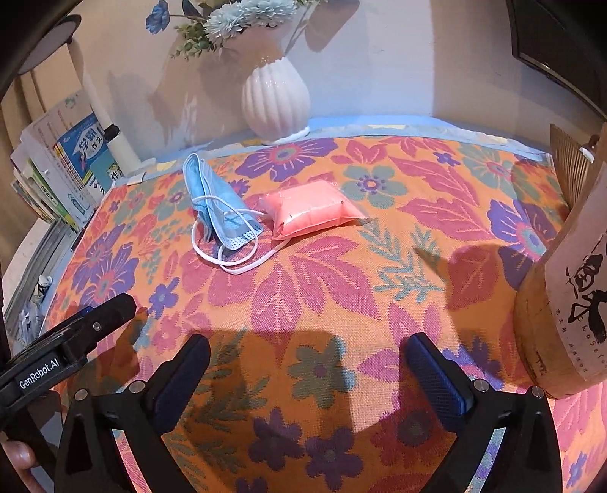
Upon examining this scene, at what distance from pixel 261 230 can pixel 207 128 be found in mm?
356

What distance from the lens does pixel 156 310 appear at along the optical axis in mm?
151

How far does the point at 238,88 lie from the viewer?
30.3 cm

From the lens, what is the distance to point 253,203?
19.9 cm

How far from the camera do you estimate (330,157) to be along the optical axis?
22.4 cm

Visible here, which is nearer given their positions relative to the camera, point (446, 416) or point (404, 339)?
point (446, 416)

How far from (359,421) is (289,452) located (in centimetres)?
3.7

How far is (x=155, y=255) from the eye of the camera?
0.190 meters

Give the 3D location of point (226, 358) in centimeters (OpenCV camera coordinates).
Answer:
(-4.6, 5.1, 12.2)

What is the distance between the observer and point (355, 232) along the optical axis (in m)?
0.159

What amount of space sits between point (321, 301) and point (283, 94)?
24.8 centimetres

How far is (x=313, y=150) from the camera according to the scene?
240 millimetres

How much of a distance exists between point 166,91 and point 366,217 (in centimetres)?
45.9

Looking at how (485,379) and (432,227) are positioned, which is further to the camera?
(432,227)

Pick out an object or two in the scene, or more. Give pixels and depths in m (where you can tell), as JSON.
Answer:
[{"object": "soft pink packet", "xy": [311, 207], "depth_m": 0.150}, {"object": "white ribbed vase", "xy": [275, 102], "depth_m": 0.228}, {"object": "wooden labelled box", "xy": [573, 303]}, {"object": "flowered orange towel", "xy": [342, 288], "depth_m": 0.135}]

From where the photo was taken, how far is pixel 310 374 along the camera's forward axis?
0.110 meters

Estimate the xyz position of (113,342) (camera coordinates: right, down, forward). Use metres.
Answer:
(-0.162, 0.062, 0.140)

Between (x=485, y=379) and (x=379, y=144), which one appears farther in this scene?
(x=379, y=144)
